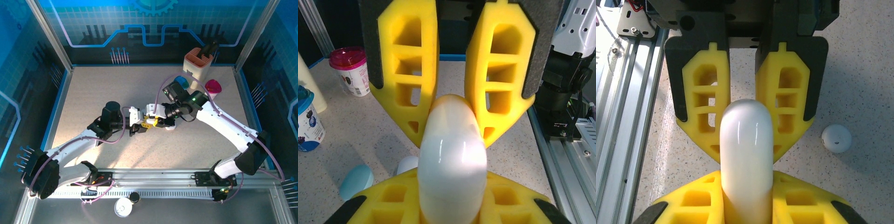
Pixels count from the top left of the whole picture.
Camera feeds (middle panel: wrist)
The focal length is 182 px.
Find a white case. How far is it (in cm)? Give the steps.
Position in the image: (451, 163)
Edge pixels: (418, 158), (486, 158)
Apparent size = 486 - 418 = 68 px
Physical size: about 2.0 cm
Distance = focal length * physical size / apparent size = 182 * 2.0 / 68 = 5.4 cm
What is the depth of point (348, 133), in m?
0.40
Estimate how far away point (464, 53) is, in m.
0.69
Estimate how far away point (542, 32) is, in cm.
6.4
